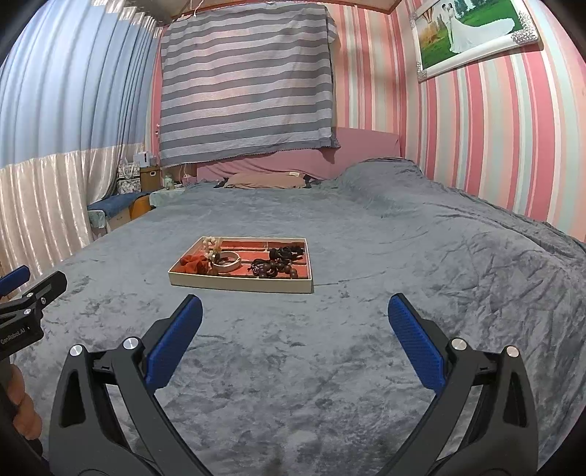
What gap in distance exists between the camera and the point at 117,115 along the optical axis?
4.855 ft

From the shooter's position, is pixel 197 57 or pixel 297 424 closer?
pixel 297 424

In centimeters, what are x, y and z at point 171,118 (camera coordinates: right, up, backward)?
(-121.3, 115.2, -183.2)

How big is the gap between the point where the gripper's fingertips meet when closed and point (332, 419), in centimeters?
21.4

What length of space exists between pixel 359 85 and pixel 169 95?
6.370ft

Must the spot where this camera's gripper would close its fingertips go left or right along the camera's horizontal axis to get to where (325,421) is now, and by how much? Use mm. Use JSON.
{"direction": "right", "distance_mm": 39}

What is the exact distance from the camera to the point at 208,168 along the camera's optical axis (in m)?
2.034

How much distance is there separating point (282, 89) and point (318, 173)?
0.871 m

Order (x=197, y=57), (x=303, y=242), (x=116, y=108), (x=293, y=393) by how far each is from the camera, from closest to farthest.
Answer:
(x=293, y=393), (x=303, y=242), (x=116, y=108), (x=197, y=57)

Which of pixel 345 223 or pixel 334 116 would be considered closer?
pixel 345 223

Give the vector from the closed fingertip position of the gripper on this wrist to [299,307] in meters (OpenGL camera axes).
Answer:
(0.011, -0.110, -0.300)

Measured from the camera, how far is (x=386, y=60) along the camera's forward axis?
5.709 ft

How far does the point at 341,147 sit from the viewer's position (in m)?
1.990

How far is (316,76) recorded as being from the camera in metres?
1.719

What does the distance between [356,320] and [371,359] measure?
9.5 centimetres

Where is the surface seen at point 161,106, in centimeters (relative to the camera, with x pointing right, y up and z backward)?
(-135.2, 131.1, -178.0)

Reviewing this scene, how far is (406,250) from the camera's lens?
63.2cm

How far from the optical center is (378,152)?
1.983m

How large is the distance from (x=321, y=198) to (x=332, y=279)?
94.3 cm

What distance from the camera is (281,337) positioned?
1.152 feet

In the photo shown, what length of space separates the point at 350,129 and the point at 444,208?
5.135ft

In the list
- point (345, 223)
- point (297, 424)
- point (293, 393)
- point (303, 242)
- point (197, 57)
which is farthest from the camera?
point (197, 57)

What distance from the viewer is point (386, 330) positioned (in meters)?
0.351

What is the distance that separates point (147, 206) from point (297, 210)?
1.617 metres

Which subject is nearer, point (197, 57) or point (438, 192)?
point (438, 192)

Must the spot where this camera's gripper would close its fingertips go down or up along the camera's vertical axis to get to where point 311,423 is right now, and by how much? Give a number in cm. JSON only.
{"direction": "down", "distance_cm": 19.4}

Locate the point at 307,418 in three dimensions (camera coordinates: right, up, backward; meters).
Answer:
(0.018, -0.227, -0.208)
